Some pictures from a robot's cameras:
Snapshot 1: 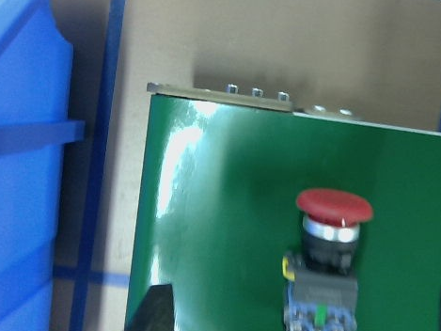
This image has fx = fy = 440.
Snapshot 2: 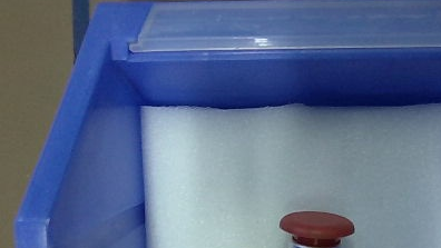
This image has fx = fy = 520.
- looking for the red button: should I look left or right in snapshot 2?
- Right.
